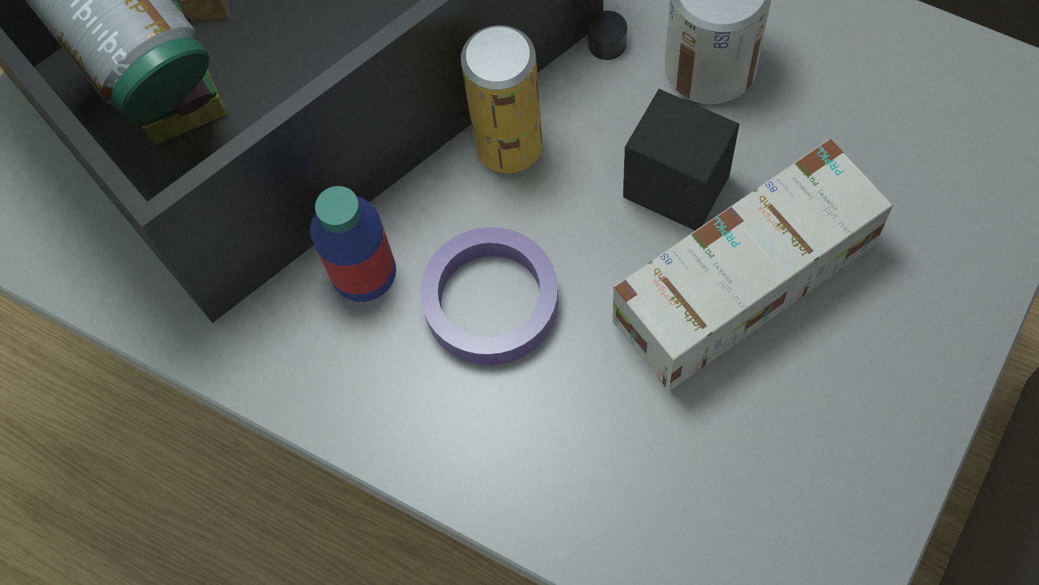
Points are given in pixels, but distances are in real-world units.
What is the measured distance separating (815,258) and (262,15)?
0.507 meters

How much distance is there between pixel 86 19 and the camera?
92.6cm

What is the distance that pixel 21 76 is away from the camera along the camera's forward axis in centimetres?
91.1

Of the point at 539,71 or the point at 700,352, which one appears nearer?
the point at 700,352

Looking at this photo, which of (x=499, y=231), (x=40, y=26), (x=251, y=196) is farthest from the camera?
(x=40, y=26)

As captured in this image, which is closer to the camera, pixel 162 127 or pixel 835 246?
pixel 835 246

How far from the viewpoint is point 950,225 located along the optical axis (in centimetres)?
101.5

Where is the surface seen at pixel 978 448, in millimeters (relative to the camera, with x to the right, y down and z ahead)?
(540, 184, 1570)

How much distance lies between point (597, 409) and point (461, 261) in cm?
15.5

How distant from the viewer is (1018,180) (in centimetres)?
102.7

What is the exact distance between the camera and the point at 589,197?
1.041 metres

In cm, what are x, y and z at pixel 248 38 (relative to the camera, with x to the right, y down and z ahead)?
(-22.6, -21.2, 111.3)

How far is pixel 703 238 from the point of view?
947 mm

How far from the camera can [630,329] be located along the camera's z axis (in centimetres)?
96.6

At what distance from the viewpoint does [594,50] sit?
108.2 centimetres

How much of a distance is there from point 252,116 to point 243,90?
0.027 meters

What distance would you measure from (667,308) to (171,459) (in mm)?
889
